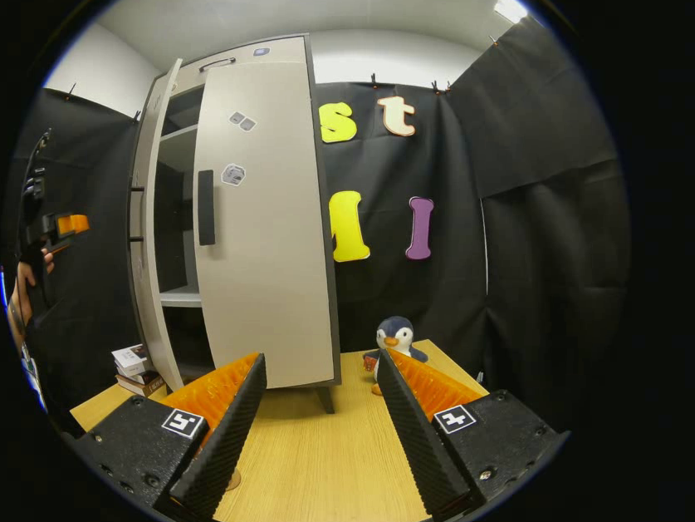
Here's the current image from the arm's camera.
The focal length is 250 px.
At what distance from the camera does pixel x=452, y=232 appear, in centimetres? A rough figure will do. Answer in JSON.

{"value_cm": 103}

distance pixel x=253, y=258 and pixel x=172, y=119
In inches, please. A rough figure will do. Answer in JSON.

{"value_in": 27}

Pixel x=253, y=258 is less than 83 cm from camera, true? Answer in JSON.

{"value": true}

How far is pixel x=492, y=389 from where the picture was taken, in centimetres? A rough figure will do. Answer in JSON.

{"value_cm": 93}

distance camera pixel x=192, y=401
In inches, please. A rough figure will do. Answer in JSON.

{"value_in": 3}

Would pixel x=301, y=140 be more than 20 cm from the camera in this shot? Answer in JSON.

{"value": true}

